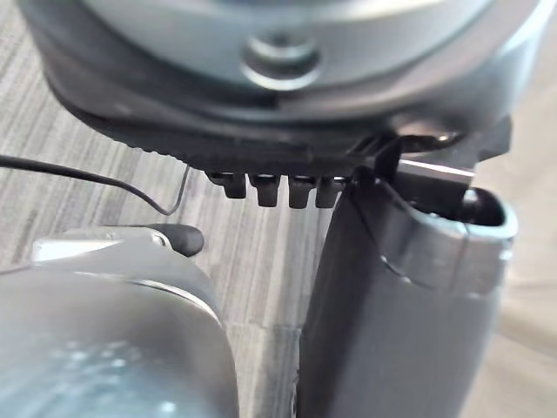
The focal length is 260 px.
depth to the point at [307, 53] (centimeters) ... 4.4
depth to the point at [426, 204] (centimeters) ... 5.5
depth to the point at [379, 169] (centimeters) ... 5.8
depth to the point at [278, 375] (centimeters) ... 60.4
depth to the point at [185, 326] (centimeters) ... 7.5
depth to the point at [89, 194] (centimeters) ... 51.1
